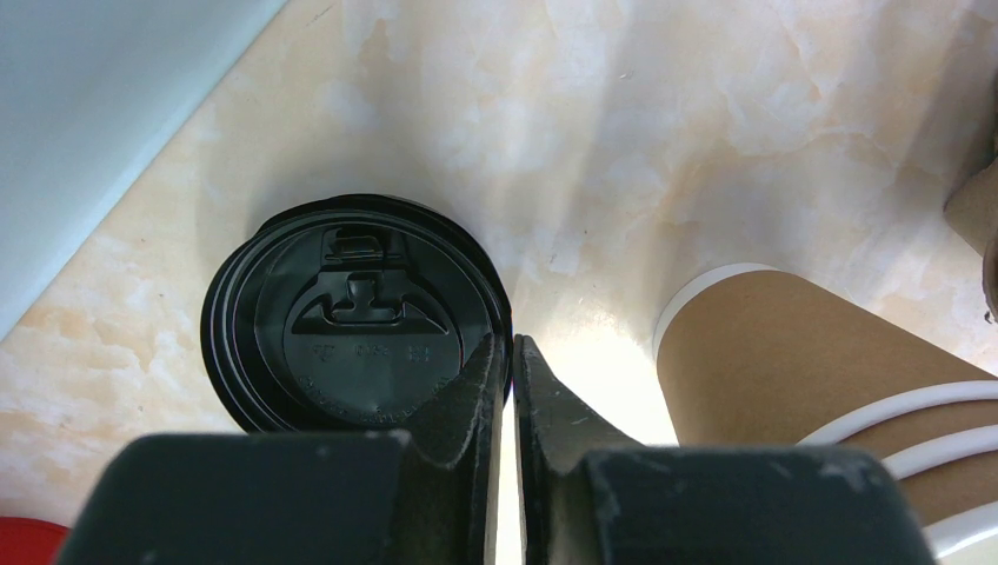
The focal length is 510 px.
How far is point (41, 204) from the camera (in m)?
0.163
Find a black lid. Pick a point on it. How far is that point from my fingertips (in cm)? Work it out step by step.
Where the fingertips would meet: at (507, 349), depth ≈ 14.9 cm
Black lid: at (354, 300), depth ≈ 16.0 cm
Forward = object depth - fingertip depth = 16.0 - 14.9 = 1.1 cm
Right of the fingertips ≈ -4.8 cm
Down from the fingertips ≈ -1.4 cm
Straight-line distance = √(forward² + right² + down²) = √(1.1² + (-4.8)² + (-1.4)²) = 5.1 cm
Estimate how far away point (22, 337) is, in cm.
18.4
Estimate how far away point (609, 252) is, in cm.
18.1
